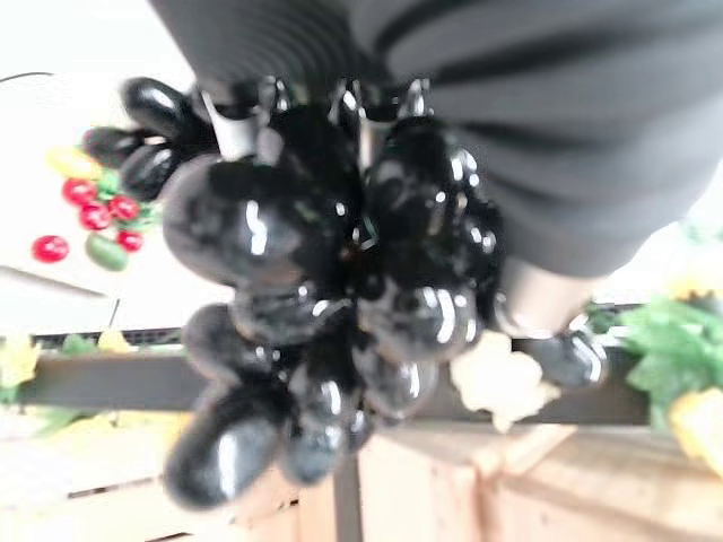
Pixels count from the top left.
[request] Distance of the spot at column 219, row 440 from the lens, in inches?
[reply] 3.1in
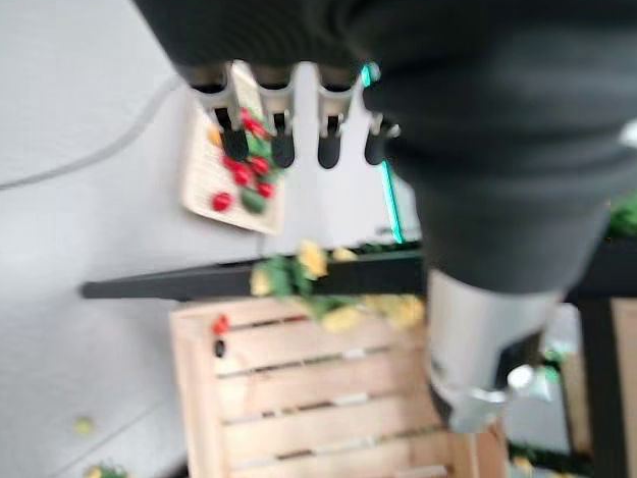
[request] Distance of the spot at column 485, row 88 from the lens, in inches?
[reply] 2.2in
